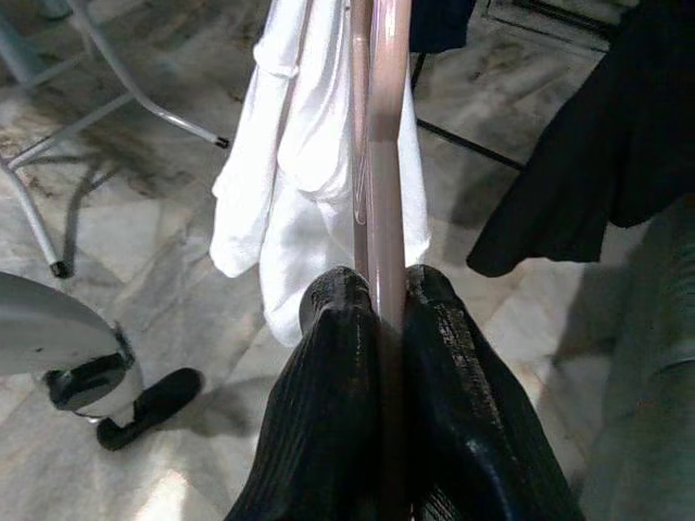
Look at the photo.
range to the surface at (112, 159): 108.9 cm
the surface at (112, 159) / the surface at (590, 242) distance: 106.4 cm
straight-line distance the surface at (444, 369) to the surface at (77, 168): 123.6 cm
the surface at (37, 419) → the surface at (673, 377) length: 99.2 cm
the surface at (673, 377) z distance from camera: 52.4 cm
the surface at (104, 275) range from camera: 92.9 cm
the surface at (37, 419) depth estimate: 78.2 cm
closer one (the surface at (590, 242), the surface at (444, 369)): the surface at (444, 369)
